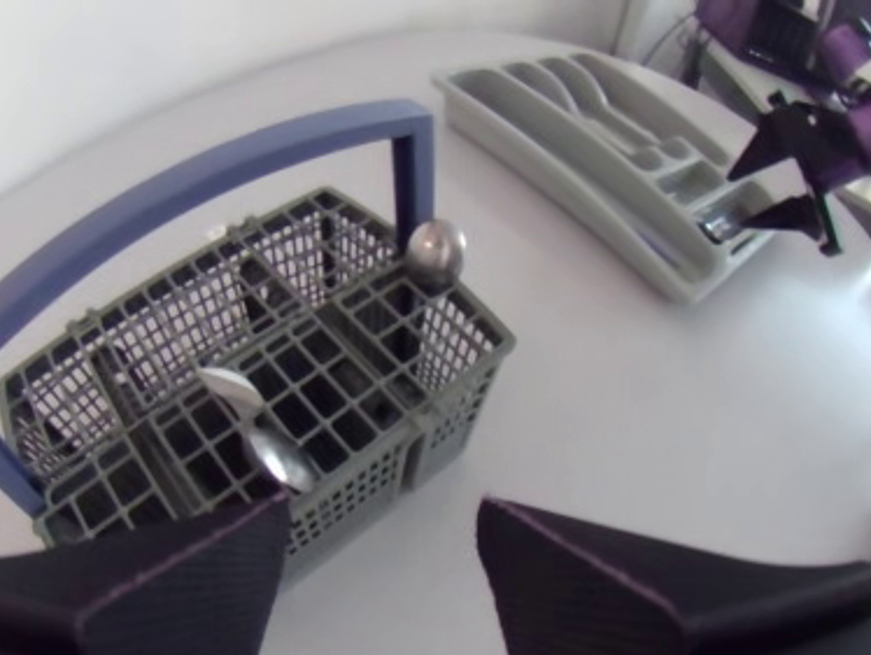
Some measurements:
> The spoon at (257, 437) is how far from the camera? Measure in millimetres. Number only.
184
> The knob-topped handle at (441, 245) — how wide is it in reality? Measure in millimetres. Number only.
28
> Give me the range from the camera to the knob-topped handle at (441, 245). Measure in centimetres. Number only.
23.6
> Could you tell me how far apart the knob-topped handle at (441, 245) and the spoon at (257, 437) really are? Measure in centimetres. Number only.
12.1
